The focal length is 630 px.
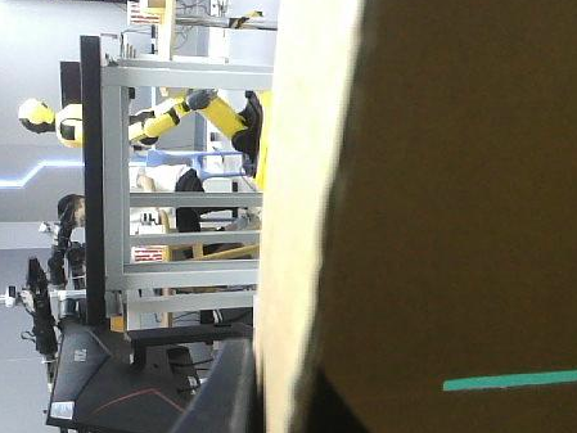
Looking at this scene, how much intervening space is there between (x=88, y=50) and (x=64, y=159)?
168.74 inches

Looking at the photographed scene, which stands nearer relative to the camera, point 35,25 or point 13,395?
point 13,395

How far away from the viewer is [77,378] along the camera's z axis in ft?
4.975

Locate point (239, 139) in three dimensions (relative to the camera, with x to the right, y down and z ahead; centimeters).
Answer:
(-25.5, -40.3, 330.3)

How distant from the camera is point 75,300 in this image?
6.796 ft

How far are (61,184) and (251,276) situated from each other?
13.377ft

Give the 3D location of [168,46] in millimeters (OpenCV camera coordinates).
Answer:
(-627, -892, 3320)

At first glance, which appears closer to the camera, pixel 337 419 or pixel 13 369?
pixel 337 419

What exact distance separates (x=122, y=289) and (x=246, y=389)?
1.829 metres

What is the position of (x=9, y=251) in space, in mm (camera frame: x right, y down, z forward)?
(-2446, 305, 5496)

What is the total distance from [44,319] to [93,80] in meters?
0.797

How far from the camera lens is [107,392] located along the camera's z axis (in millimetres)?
1465

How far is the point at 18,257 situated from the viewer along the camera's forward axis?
5.422 meters

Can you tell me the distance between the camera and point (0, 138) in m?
5.359

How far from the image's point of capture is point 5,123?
17.543 feet

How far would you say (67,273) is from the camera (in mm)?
2314

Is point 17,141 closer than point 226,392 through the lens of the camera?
No

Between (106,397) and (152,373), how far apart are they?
155 mm

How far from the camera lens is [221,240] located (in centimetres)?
315.3

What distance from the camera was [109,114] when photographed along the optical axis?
1635mm

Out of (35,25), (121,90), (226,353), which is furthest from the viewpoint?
(35,25)

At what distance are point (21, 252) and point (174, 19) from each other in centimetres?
313.1

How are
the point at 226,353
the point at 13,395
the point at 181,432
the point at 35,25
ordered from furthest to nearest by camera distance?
1. the point at 35,25
2. the point at 13,395
3. the point at 226,353
4. the point at 181,432
